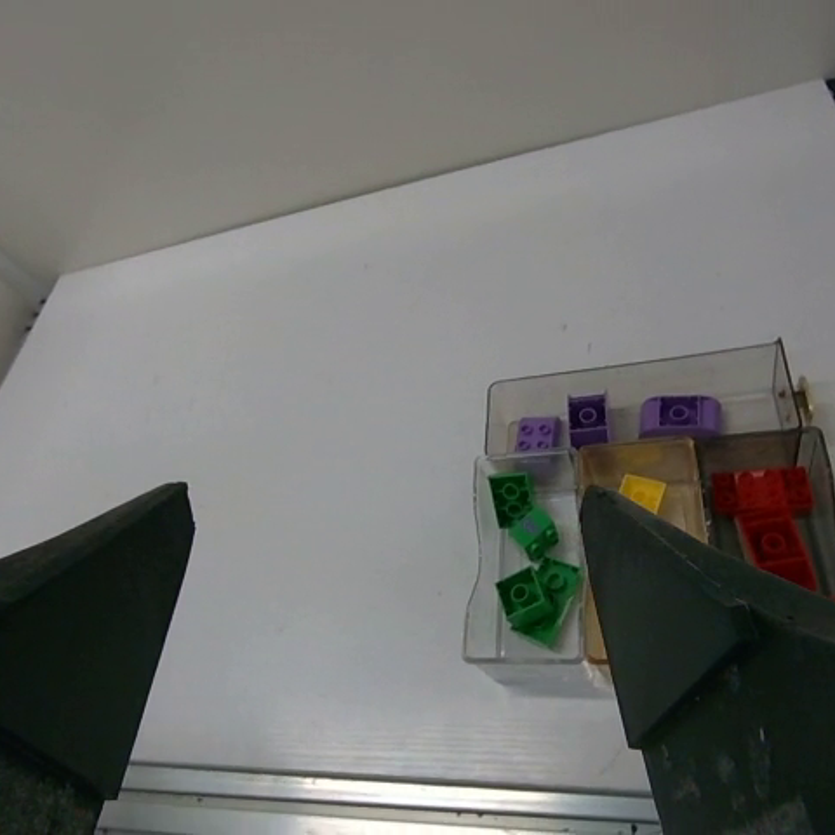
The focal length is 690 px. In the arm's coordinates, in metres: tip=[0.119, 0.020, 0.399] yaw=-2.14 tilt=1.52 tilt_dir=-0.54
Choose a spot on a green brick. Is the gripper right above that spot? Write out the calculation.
Green brick: pixel (536, 531)
Where the gripper would land: (626, 780)
Gap right in the picture ≈ -0.033 m
Gap up in the picture ≈ 0.167 m
Picture right, in the arm's axes = (cos(yaw), sin(yaw)) = (cos(-2.14), sin(-2.14)) = (-0.539, -0.842)
Picture up, in the arm's axes = (-sin(yaw), cos(yaw)) = (0.842, -0.539)
Move = gap right × picture right + gap up × picture up = -0.033 × (-0.539, -0.842) + 0.167 × (0.842, -0.539) = (0.158, -0.062) m
New position = tip + move = (0.119, 0.020) + (0.158, -0.062) = (0.277, -0.042) m
Distance to move = √(0.158² + (-0.062)²) = 0.170 m
Lined up (within 0.02 m)? 0.170 ≥ 0.02, so no
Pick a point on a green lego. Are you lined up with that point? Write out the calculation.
Green lego: pixel (512, 494)
Where the gripper would land: (626, 780)
Gap right in the picture ≈ -0.049 m
Gap up in the picture ≈ 0.203 m
Picture right, in the arm's axes = (cos(yaw), sin(yaw)) = (cos(-2.14), sin(-2.14)) = (-0.539, -0.842)
Picture up, in the arm's axes = (-sin(yaw), cos(yaw)) = (0.842, -0.539)
Move = gap right × picture right + gap up × picture up = -0.049 × (-0.539, -0.842) + 0.203 × (0.842, -0.539) = (0.197, -0.068) m
New position = tip + move = (0.119, 0.020) + (0.197, -0.068) = (0.316, -0.048) m
Distance to move = √(0.197² + (-0.068)²) = 0.208 m
Lined up (within 0.02 m)? 0.208 ≥ 0.02, so no
